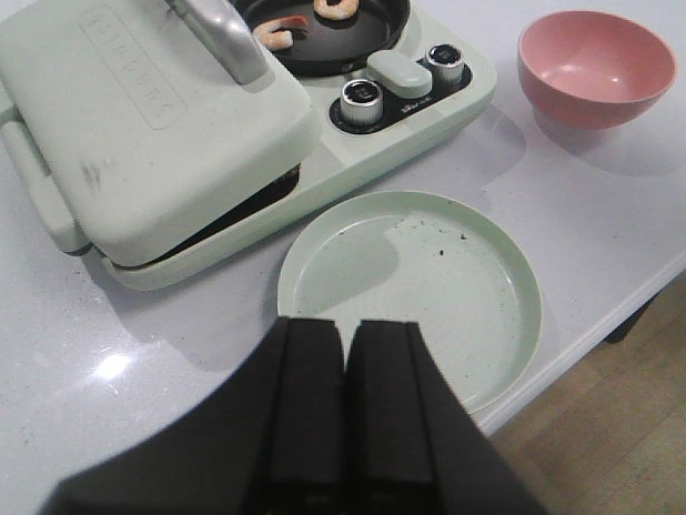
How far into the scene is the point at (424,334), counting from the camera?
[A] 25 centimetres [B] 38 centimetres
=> [B] 38 centimetres
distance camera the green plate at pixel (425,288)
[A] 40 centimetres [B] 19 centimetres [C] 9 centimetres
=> [A] 40 centimetres
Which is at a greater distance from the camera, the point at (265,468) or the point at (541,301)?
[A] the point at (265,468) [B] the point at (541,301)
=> [B] the point at (541,301)
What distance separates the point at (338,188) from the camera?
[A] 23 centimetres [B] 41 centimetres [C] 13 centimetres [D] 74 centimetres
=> [B] 41 centimetres
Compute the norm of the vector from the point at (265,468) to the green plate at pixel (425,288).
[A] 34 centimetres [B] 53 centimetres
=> [A] 34 centimetres
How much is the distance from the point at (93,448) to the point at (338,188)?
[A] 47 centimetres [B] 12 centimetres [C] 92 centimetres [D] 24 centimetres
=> [D] 24 centimetres
